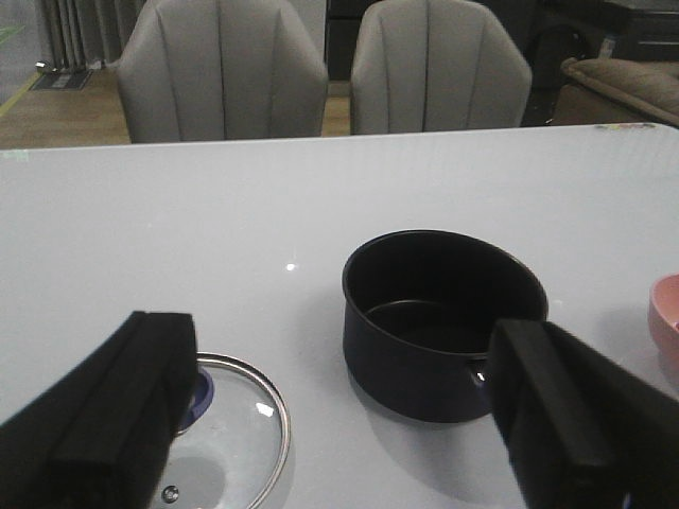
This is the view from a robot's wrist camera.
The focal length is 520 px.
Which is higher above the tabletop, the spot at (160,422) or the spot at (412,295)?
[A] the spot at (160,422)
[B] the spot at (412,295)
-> [A] the spot at (160,422)
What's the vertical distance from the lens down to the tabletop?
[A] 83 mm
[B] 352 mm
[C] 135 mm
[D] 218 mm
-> [B] 352 mm
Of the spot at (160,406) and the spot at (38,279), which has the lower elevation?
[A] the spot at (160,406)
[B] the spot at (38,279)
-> [B] the spot at (38,279)
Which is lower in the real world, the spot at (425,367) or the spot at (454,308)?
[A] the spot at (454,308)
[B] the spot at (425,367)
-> [A] the spot at (454,308)
